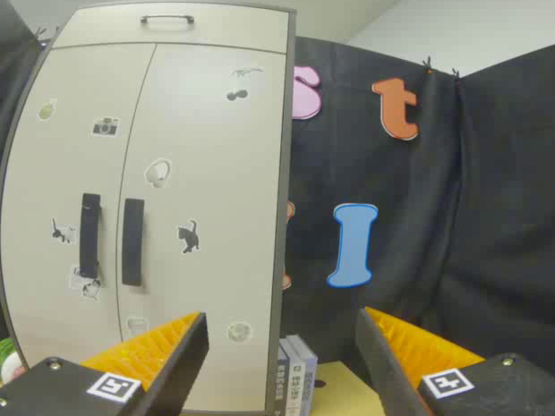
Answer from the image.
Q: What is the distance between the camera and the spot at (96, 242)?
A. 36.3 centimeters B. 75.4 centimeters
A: A.
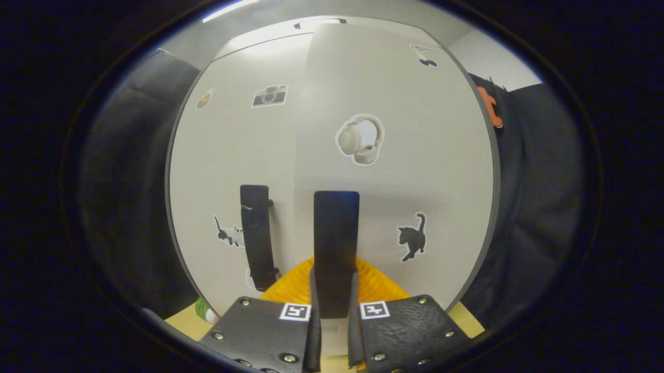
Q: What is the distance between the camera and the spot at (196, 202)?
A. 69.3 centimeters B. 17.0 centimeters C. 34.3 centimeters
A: B.
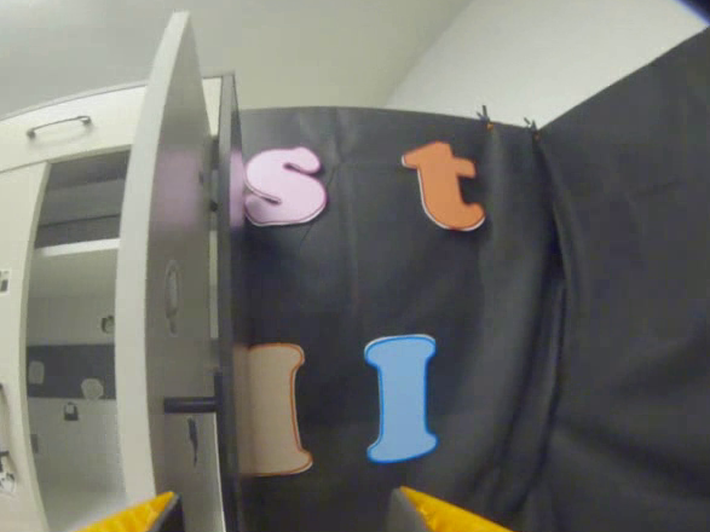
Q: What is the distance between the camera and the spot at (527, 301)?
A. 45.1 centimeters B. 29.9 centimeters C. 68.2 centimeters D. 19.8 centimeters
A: C.
